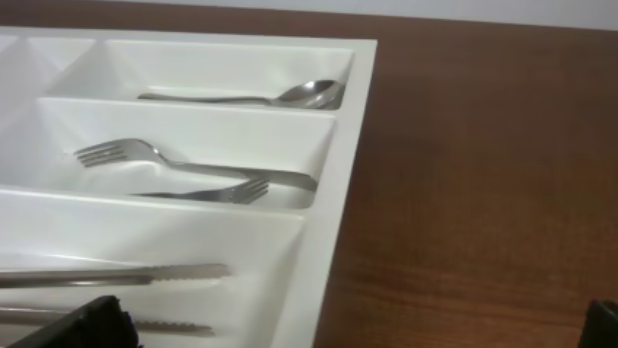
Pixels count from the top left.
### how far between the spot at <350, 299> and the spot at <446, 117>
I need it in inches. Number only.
9.0

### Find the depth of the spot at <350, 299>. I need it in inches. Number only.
12.0

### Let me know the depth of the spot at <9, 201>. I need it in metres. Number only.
0.322

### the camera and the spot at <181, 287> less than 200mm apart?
No.

